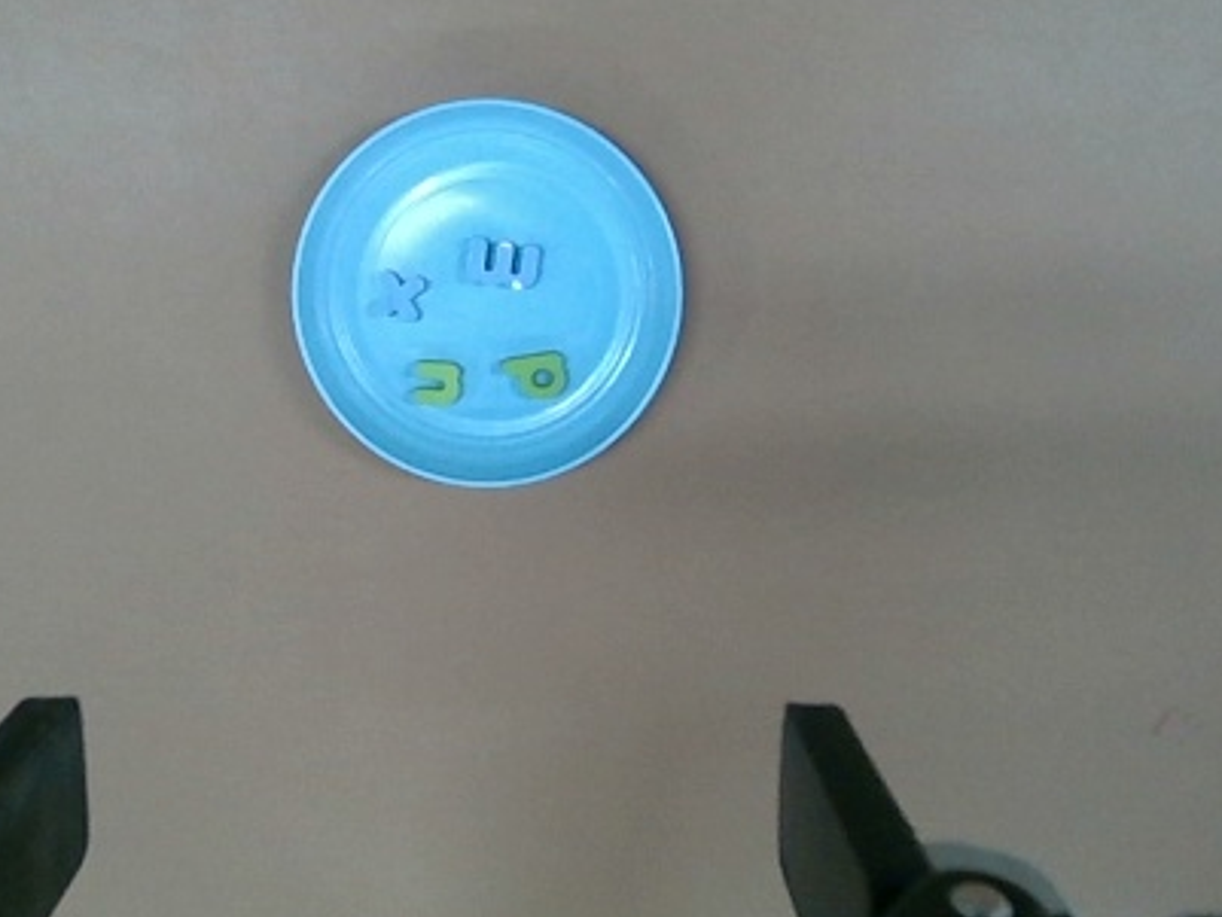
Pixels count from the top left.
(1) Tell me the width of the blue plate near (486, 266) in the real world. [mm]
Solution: Approx. 199 mm.
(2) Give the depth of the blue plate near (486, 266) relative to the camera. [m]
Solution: Approx. 0.620 m.
